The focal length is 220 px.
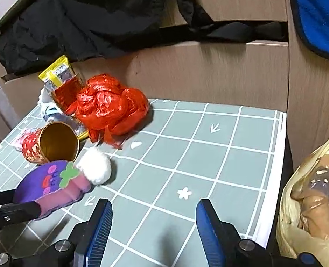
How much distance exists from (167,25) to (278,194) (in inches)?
9.89

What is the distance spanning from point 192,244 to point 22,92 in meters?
0.73

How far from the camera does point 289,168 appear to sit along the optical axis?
31.0cm

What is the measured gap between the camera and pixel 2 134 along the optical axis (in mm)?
731

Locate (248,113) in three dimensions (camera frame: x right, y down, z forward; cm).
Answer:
(11.1, -2.8, 26.9)

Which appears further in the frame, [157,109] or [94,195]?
[157,109]

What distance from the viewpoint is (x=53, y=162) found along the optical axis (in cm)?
26.0

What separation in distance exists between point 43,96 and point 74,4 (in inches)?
7.11

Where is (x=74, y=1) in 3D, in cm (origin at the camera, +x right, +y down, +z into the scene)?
(-14.7, -22.6, 29.0)

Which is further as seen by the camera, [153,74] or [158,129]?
[153,74]

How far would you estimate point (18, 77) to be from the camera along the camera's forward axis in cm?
58.1

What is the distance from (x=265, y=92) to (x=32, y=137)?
345 millimetres

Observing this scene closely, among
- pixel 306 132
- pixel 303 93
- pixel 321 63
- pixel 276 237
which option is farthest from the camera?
pixel 306 132

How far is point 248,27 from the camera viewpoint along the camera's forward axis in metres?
0.23

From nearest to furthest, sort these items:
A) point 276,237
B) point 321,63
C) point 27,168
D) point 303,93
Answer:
1. point 276,237
2. point 321,63
3. point 303,93
4. point 27,168

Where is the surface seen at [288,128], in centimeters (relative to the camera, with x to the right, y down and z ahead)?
(18.3, -1.0, 28.0)

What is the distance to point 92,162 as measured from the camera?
0.25 m

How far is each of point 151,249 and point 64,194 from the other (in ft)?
0.40

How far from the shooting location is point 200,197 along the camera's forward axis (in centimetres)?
20.5

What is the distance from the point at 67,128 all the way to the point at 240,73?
259 mm

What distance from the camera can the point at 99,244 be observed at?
83 millimetres

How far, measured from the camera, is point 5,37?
0.45m

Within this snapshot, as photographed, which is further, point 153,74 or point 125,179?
point 153,74
